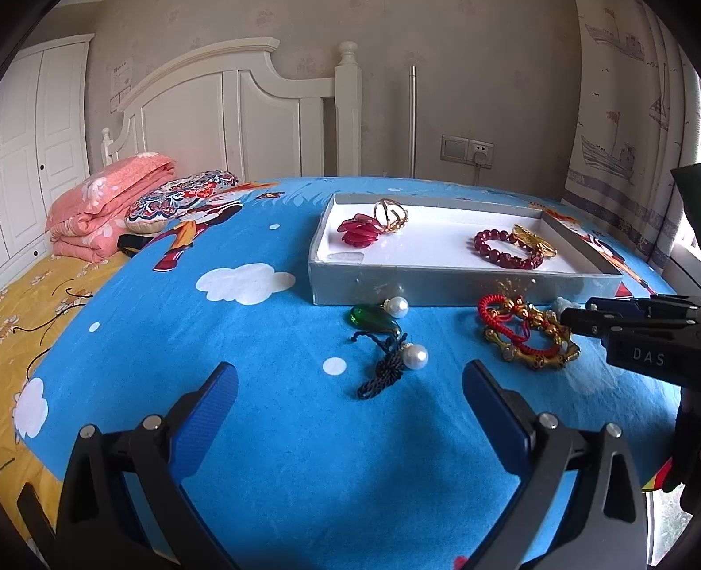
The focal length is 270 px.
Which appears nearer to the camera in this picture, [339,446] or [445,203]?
[339,446]

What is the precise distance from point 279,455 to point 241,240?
0.791 feet

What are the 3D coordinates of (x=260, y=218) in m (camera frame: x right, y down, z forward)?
(-0.117, -0.087, 0.337)

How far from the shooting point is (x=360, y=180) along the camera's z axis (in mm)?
502

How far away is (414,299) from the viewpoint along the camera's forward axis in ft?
0.593

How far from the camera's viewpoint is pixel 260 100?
758 mm

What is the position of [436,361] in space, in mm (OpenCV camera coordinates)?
(48, 43, 144)

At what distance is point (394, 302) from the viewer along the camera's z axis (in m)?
0.172

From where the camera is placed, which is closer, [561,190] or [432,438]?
[432,438]

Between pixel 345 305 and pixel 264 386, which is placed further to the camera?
pixel 345 305

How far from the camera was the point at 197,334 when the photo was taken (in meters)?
0.161

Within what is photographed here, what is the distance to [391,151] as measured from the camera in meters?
0.818

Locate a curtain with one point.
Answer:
(626,107)

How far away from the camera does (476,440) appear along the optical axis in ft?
0.333

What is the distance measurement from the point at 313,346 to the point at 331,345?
0.011 meters

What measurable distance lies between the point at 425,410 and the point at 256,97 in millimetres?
1028

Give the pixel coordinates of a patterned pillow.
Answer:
[183, 198]

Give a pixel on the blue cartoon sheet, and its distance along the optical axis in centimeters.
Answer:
(263, 440), 10.5 centimeters

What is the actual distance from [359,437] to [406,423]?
22 millimetres

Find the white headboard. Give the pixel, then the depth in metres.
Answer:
(228, 112), 0.796 metres

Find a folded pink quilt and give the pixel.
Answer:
[104,205]

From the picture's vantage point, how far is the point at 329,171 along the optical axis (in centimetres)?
86.8
